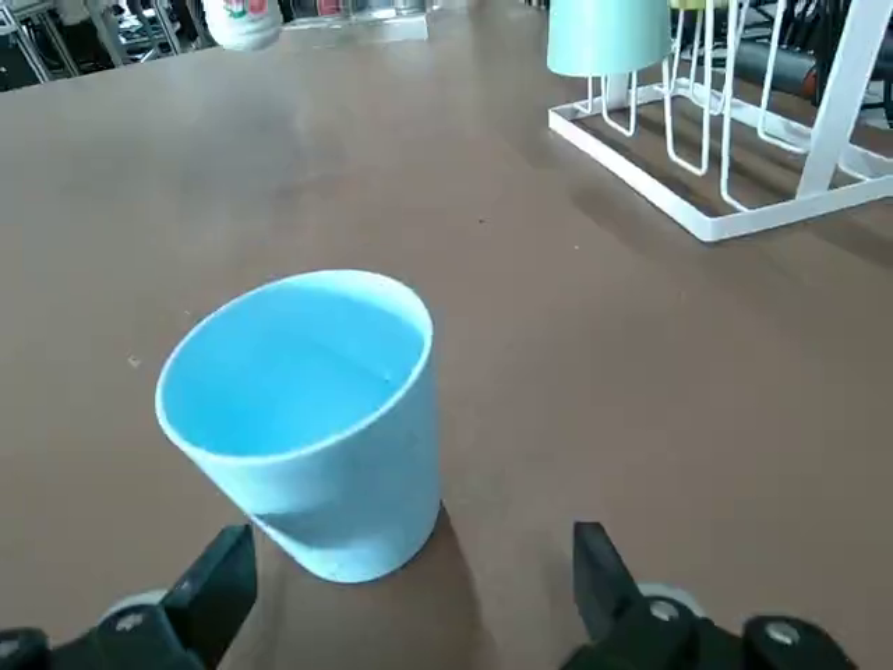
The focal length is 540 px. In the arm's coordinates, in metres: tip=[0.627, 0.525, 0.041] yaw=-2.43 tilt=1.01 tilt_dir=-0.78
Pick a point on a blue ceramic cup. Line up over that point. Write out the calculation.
Blue ceramic cup: pixel (296, 394)
Where the gripper would land: (418, 526)
Offset right in the image: about -0.045 m
Offset up in the image: about 0.051 m
Image right, in the arm's axes = (cos(yaw), sin(yaw)) = (cos(-2.43), sin(-2.43)) = (-0.757, -0.653)
Image up, in the arm's axes = (-sin(yaw), cos(yaw)) = (0.653, -0.757)
Move = offset right * image right + offset up * image up = -0.045 * (-0.757, -0.653) + 0.051 * (0.653, -0.757) = (0.067, -0.009) m
Target = tip + move = (0.627, 0.525) + (0.067, -0.009) = (0.694, 0.516) m
Length of the move = sqrt(0.067^2 + (-0.009)^2) = 0.068 m
Lined up already (within 0.02 m)? 0.068 >= 0.02, so no
